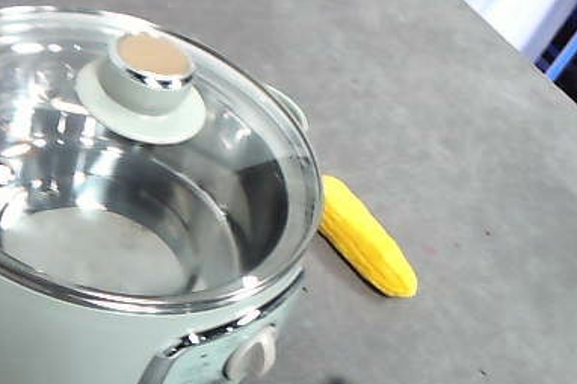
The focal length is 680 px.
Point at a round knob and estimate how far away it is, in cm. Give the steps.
Pixel: (253, 359)
Opposite edges: (232, 379), (275, 337)
Size in pixels = √((275 − 232)² + (379 − 337)²) = 60 px
Actual size ≈ 3.5 cm
Depth = focal length × actual size / size in pixels = 680 × 3.5 / 60 = 39.7 cm
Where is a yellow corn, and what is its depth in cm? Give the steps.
Pixel: (349, 224)
Opposite edges: (345, 256), (379, 225)
Size in pixels = √((379 − 345)² + (256 − 225)²) = 46 px
Actual size ≈ 4.0 cm
Depth = focal length × actual size / size in pixels = 680 × 4.0 / 46 = 59.1 cm
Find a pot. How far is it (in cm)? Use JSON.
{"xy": [98, 197], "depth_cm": 48.8}
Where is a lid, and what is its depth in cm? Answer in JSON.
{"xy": [94, 154], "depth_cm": 46.9}
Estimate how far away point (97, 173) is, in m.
0.479
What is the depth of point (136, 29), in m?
0.457
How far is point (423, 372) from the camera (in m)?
0.545
